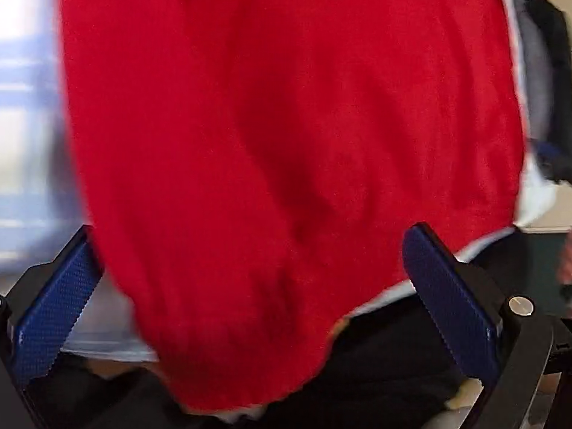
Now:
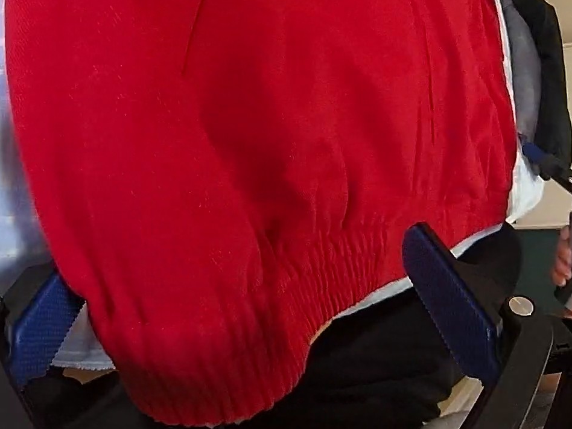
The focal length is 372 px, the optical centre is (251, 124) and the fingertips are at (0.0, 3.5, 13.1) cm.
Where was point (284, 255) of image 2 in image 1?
[310, 254]
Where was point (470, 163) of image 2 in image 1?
[480, 168]
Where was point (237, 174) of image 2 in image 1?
[269, 180]
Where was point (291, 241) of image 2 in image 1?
[317, 242]
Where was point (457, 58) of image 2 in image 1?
[468, 66]
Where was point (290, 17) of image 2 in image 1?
[315, 28]
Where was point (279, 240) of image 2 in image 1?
[306, 241]
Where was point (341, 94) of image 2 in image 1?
[361, 102]
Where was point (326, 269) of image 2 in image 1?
[347, 268]
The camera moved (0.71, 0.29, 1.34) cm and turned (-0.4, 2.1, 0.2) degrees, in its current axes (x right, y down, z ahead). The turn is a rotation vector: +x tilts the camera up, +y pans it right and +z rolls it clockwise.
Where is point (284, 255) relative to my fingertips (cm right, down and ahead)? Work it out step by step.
Same point in image 1: (310, 254)
Lens distortion: too large to triangulate
Depth by eye ≈ 14.8 cm
Right of the camera ≈ 1.4 cm
Down from the camera ≈ 5.5 cm
Offset = (right, down, depth) − fingertips = (1.4, 5.5, 14.8) − (0.0, 3.5, 13.1) = (1.4, 2.0, 1.7) cm
Would the fingertips close on that exact spot? no
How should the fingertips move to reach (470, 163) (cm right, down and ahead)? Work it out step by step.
Same point in image 1: (480, 168)
Lens distortion: too large to triangulate
Depth by eye ≈ 27.3 cm
Right of the camera ≈ 18.4 cm
Down from the camera ≈ 3.3 cm
Offset = (right, down, depth) − fingertips = (18.4, 3.3, 27.3) − (0.0, 3.5, 13.1) = (18.4, -0.2, 14.2) cm
Would the fingertips close on that exact spot? no
